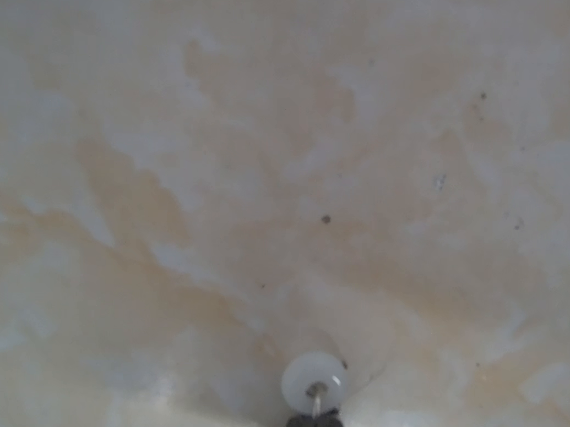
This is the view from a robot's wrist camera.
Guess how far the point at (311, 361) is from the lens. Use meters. Roughly 0.09 meters.
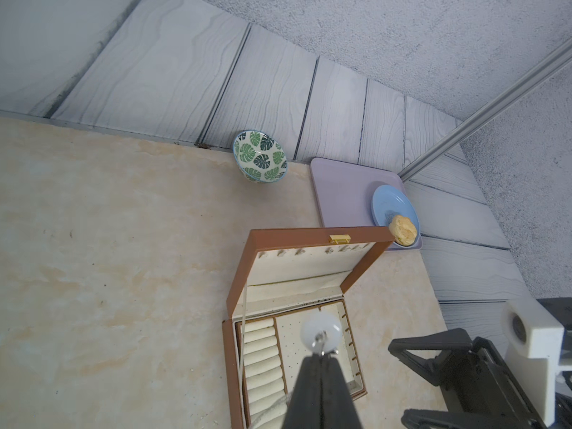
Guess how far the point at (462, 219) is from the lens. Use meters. Roughly 0.67 meters.
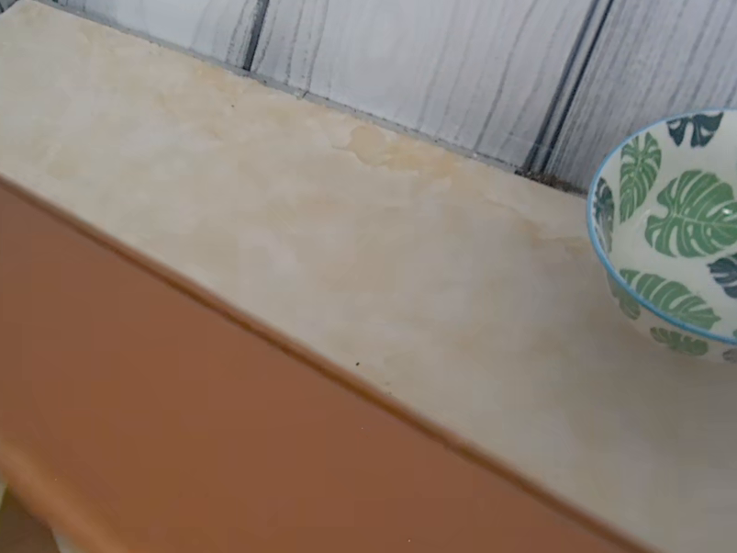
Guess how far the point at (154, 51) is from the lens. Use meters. Roughly 0.49 meters.
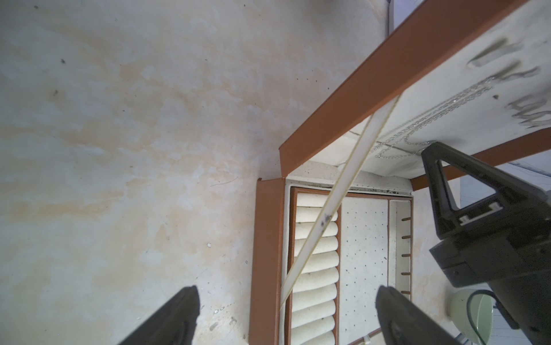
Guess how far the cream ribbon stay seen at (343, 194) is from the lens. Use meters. Roughly 0.12 meters.
